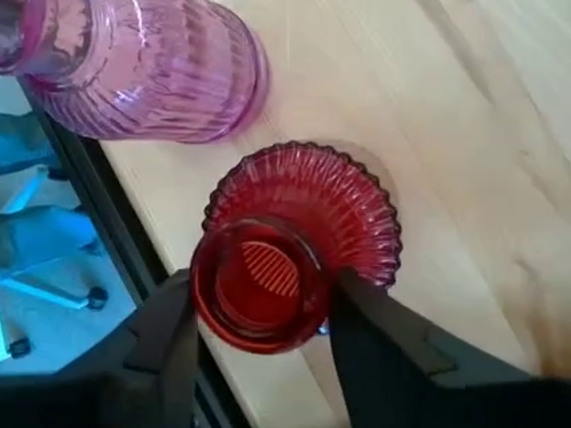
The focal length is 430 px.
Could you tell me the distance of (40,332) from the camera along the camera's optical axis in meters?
1.320

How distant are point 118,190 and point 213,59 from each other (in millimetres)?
127

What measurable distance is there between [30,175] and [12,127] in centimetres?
34.0

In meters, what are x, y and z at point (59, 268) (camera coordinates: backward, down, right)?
(-1.252, 0.166, -0.692)

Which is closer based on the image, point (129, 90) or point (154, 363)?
point (154, 363)

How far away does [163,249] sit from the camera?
0.799 feet

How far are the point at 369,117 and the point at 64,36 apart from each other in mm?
138

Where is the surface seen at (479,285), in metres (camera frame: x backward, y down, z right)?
(-0.205, 0.032, 0.085)

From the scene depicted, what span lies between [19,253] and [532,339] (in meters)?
0.910

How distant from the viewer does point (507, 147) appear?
0.193 m

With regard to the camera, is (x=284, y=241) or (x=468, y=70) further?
(x=468, y=70)

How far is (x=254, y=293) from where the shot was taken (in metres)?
0.096

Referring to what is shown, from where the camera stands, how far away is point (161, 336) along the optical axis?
67mm

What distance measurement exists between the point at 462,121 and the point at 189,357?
16.6cm

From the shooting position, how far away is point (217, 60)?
152 mm

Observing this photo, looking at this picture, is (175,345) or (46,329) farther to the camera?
(46,329)

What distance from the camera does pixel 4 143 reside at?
2.831 feet

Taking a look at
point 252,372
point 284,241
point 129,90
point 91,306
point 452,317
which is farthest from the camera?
point 91,306

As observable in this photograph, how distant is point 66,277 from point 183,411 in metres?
1.357

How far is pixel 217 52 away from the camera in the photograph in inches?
5.97

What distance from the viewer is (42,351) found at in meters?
1.333

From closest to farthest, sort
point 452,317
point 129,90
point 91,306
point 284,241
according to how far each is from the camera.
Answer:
point 284,241, point 129,90, point 452,317, point 91,306

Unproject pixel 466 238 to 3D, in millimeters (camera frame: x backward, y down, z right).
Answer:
(-203, 11, 79)
